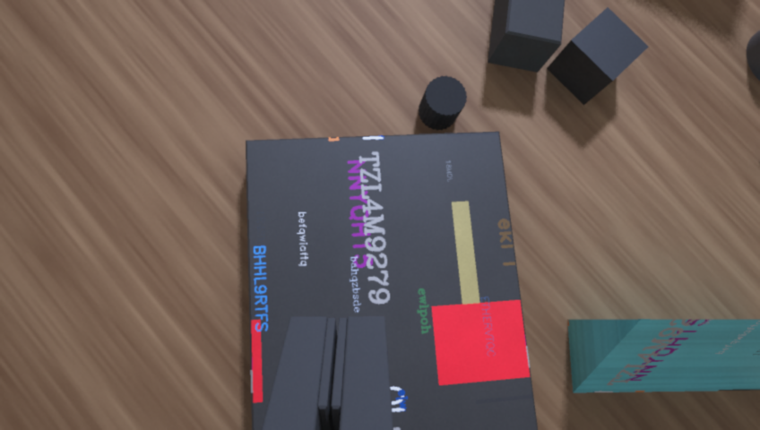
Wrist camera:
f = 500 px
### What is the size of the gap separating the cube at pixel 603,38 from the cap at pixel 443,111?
5 cm

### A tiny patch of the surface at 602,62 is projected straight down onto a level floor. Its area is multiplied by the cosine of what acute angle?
1°

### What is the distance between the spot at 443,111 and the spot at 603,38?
8 cm

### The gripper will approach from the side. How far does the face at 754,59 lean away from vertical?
6°

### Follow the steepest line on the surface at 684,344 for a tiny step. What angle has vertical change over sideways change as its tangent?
60°

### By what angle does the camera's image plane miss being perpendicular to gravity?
13°

